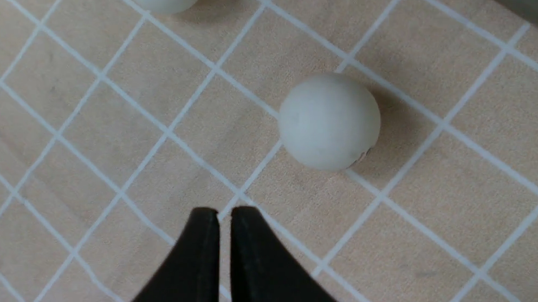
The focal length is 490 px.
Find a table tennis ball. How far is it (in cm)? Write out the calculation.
Location: (329, 119)
Edges: (295, 159), (362, 85)
Apparent span = √((362 - 295)² + (159 - 85)²) = 100 px
Actual span ≈ 3.8 cm
Depth = focal length · actual span / apparent span = 490 · 3.8 / 100 = 18.6 cm
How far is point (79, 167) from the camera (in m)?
0.254
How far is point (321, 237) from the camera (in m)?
0.216
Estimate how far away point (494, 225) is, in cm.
19.7
